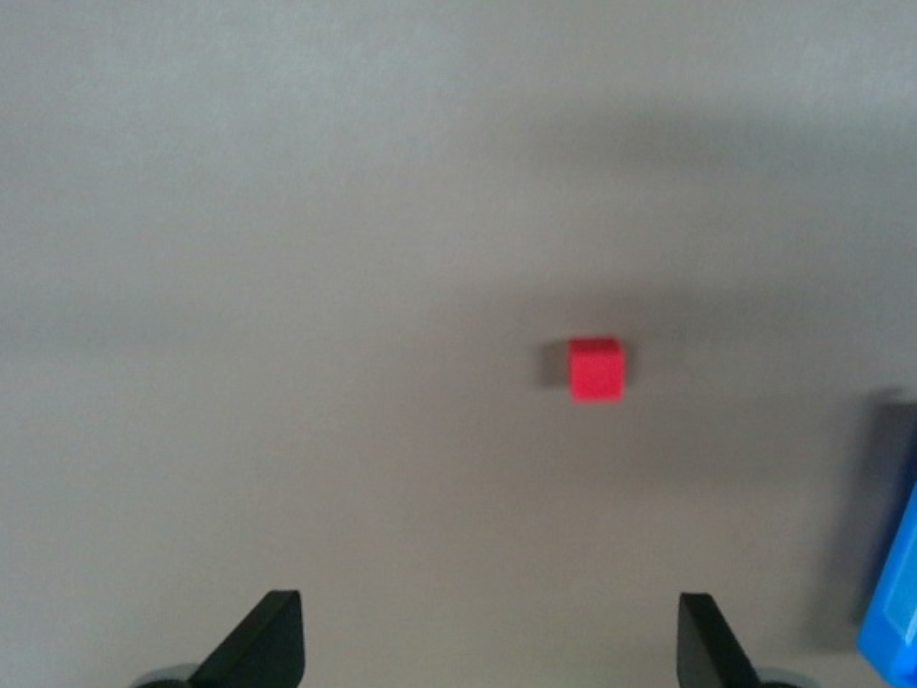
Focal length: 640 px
### Does the red cube stretch wider than 70 millimetres?
no

